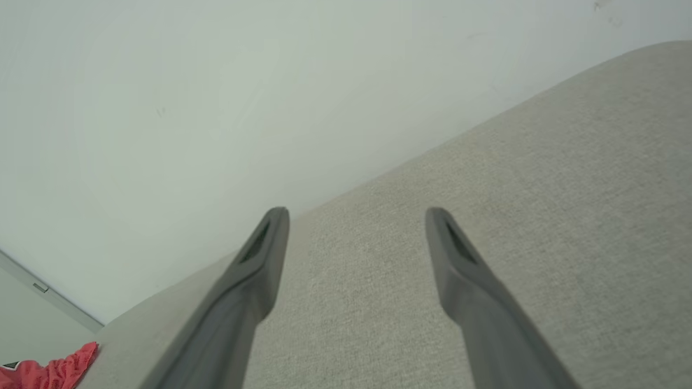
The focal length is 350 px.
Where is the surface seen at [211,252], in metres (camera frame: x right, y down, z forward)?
(-0.328, 0.142, 0.831)

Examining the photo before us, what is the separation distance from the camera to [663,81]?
320 mm

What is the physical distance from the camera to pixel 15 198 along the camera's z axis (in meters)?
0.792

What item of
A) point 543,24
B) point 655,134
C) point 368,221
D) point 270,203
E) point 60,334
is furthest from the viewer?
point 60,334

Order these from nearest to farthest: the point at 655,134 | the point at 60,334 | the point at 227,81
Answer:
the point at 655,134 → the point at 227,81 → the point at 60,334

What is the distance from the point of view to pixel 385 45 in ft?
1.914

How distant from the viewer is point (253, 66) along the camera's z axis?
614 millimetres

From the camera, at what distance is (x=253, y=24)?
581 mm

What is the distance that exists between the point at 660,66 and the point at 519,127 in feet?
0.501

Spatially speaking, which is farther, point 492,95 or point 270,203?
point 270,203

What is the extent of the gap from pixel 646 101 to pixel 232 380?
411 millimetres

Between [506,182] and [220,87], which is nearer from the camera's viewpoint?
[506,182]

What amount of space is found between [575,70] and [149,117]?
31.28 inches

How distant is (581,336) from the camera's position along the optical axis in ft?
0.615

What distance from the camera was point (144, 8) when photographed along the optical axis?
580mm

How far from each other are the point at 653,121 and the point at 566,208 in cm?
12.3

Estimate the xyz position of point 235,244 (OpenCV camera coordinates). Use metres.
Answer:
(-0.264, 0.119, 0.814)

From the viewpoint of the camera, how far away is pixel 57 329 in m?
0.912

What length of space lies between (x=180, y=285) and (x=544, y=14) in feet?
2.512

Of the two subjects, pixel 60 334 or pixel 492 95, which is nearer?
pixel 492 95

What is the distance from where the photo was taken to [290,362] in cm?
28.8

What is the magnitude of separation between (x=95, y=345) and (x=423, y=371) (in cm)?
59.9

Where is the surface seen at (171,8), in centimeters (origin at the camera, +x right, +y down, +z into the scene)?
(-29.8, -31.7, 57.7)
